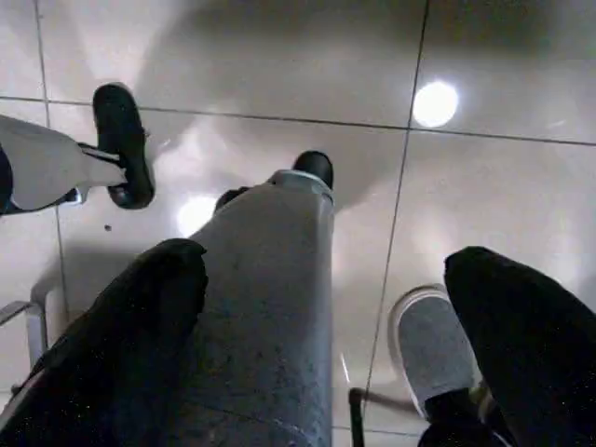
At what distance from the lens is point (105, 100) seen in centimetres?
47.9

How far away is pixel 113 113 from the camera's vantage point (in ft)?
1.574

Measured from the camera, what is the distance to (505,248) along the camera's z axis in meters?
0.527
